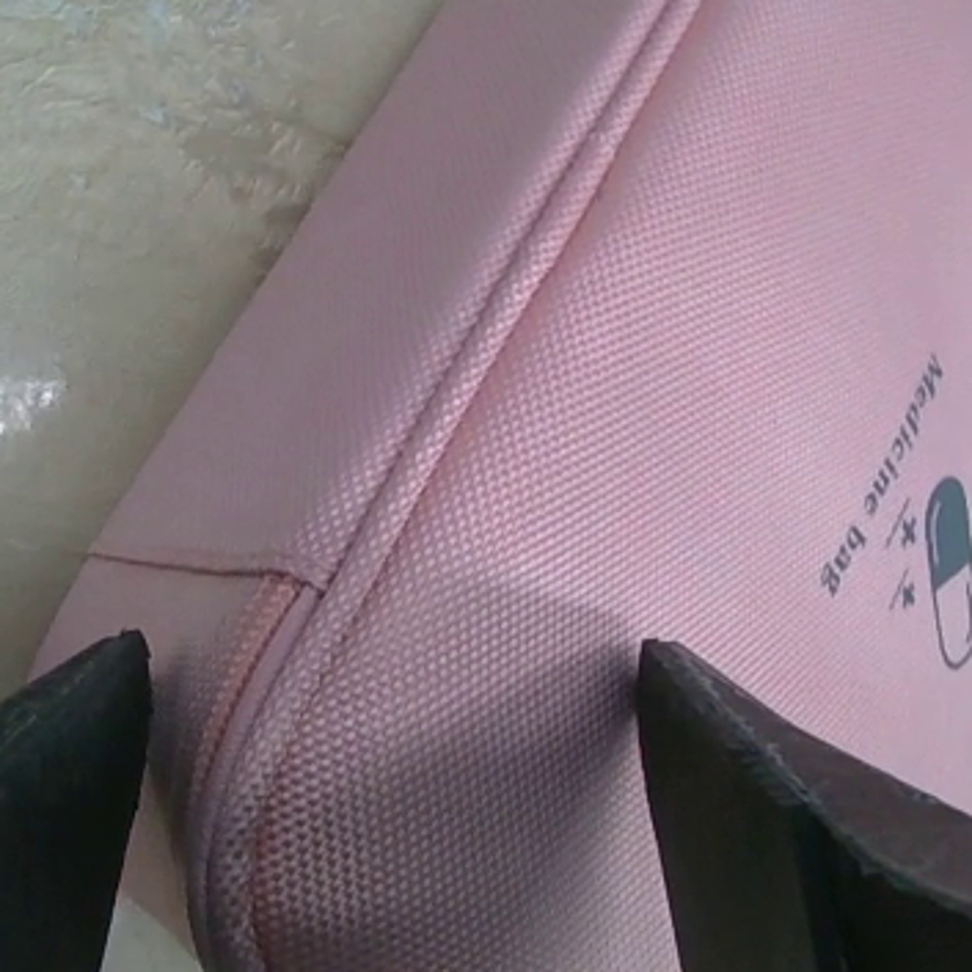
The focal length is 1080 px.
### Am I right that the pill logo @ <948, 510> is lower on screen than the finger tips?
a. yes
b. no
b

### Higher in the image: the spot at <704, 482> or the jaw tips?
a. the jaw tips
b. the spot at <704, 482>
b

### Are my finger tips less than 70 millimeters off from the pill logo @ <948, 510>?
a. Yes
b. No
b

